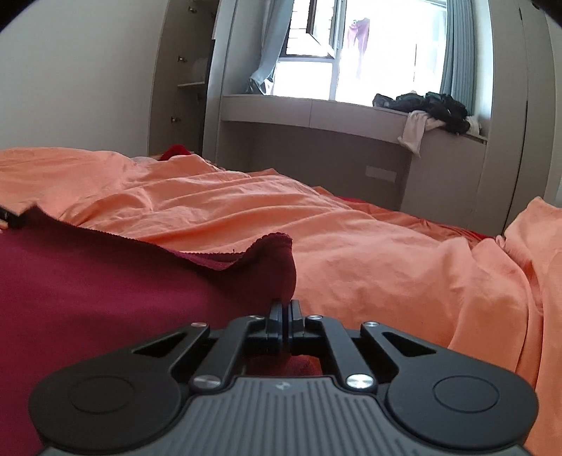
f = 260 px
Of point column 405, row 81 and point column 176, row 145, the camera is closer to point column 176, row 145.
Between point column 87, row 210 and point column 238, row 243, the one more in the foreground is point column 238, row 243.
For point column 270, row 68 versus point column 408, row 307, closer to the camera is point column 408, row 307.
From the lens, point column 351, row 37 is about 1.86 m away.
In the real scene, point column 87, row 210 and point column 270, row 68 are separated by 2.01 m, point to point.
